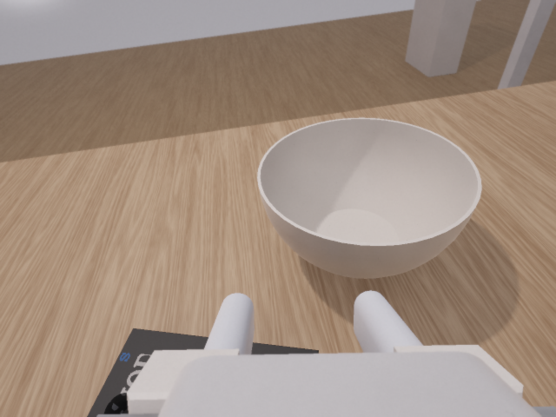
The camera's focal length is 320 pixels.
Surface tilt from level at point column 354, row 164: 62 degrees
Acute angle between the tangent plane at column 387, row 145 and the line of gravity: 14 degrees
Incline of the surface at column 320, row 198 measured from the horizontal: 48 degrees
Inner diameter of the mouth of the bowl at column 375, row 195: 13.7 cm
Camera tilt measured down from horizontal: 42 degrees
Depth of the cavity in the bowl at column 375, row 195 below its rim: 6.9 cm
